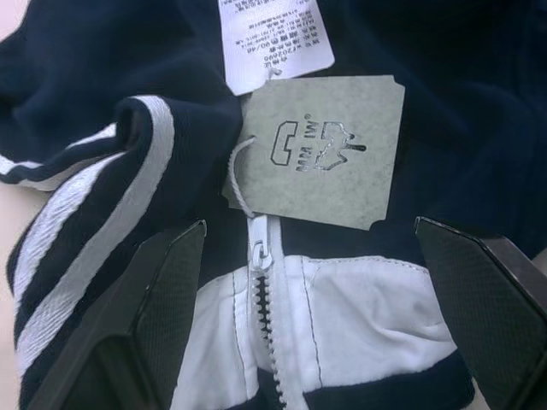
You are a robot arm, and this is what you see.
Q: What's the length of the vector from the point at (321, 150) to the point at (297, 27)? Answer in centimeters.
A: 7.5
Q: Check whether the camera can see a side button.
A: no
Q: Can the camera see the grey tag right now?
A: yes
